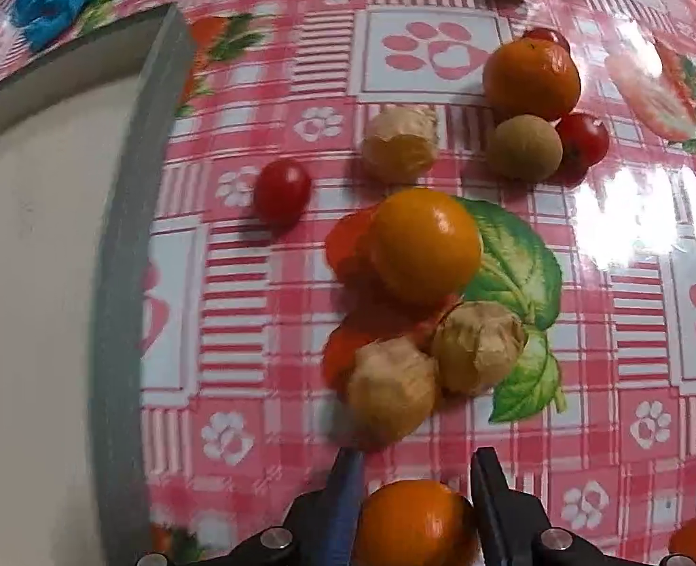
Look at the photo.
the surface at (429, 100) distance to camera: 14.8 centimeters.
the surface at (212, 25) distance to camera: 17.4 centimeters.
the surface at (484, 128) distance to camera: 14.2 centimeters.
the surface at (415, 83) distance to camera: 15.0 centimeters.
